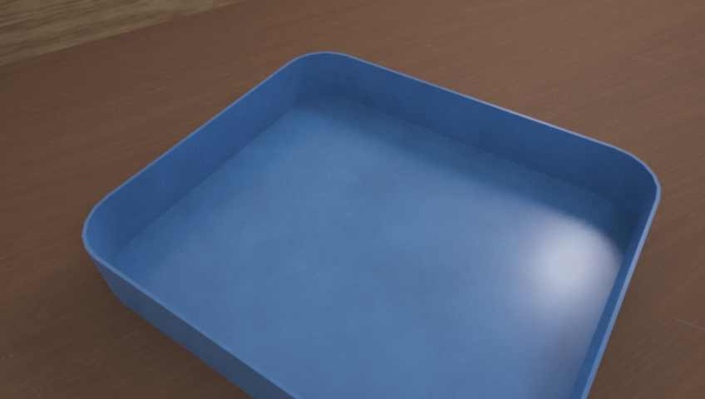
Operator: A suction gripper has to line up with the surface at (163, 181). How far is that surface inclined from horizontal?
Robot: 90°.
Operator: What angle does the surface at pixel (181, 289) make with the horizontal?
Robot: 0°.
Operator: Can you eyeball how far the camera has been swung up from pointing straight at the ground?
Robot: 44°.
